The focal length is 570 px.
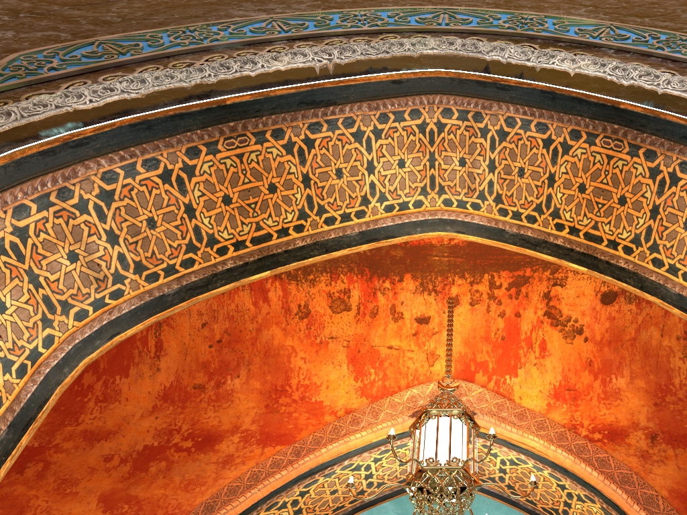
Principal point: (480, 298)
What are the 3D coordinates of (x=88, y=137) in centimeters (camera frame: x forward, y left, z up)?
(259, 179, 73)

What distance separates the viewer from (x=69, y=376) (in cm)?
291

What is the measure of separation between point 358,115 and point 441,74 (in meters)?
0.53

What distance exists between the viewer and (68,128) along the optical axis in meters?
2.55

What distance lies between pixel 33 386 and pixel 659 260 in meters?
3.26

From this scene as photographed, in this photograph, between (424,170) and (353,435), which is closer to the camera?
(424,170)

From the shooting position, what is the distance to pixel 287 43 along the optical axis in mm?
3526

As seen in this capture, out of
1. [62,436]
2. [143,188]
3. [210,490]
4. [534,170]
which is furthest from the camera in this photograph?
[62,436]

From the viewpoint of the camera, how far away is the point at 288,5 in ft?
13.7

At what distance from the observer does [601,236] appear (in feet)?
11.5

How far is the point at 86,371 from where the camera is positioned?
534 cm

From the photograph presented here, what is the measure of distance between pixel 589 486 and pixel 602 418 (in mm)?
675

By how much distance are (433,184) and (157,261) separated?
5.40ft

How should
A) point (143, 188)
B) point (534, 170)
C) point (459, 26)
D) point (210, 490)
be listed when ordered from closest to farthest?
1. point (143, 188)
2. point (534, 170)
3. point (459, 26)
4. point (210, 490)

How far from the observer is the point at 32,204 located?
8.27ft

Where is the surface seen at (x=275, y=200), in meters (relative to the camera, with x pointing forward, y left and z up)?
(3.33, 1.21, 0.57)

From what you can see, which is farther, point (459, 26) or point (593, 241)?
point (459, 26)

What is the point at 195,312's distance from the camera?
540cm

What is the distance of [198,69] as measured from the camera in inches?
112

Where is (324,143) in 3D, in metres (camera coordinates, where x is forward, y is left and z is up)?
(3.27, 0.91, 0.89)

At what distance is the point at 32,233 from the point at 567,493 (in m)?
4.40

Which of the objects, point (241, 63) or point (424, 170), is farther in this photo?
point (424, 170)

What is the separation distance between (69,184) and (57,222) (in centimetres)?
18
